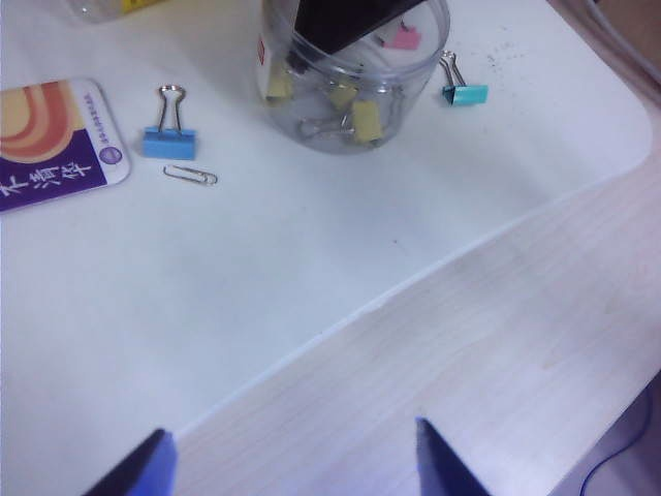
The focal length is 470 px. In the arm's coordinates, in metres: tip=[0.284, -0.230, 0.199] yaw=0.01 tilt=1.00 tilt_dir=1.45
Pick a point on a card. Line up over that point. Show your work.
Card: pixel (52, 140)
Where the gripper would land: (247, 473)
Gap right in the picture ≈ -0.119 m
Gap up in the picture ≈ 0.146 m
Picture right, in the arm's axes = (cos(yaw), sin(yaw)) = (cos(0.01), sin(0.01)) = (1.000, 0.010)
Picture up, in the arm's axes = (-sin(yaw), cos(yaw)) = (-0.010, 1.000)
Move = gap right · picture right + gap up · picture up = -0.119 · (1.000, 0.010) + 0.146 · (-0.010, 1.000) = (-0.120, 0.145) m
Target = tip + move = (0.284, -0.230) + (-0.120, 0.145) = (0.164, -0.085) m
Distance to move = √((-0.120)² + 0.145²) = 0.188 m
Lined up to begin with (within 0.02 m)? 0.188 ≥ 0.02, so no
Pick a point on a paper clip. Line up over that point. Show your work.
Paper clip: pixel (191, 174)
Where the gripper would land: (247, 473)
Gap right in the picture ≈ -0.050 m
Gap up in the picture ≈ 0.143 m
Picture right, in the arm's axes = (cos(yaw), sin(yaw)) = (cos(0.01), sin(0.01)) = (1.000, 0.010)
Picture up, in the arm's axes = (-sin(yaw), cos(yaw)) = (-0.010, 1.000)
Move = gap right · picture right + gap up · picture up = -0.050 · (1.000, 0.010) + 0.143 · (-0.010, 1.000) = (-0.051, 0.142) m
Target = tip + move = (0.284, -0.230) + (-0.051, 0.142) = (0.233, -0.088) m
Distance to move = √((-0.051)² + 0.142²) = 0.151 m
Lined up to begin with (within 0.02 m)? 0.151 ≥ 0.02, so no
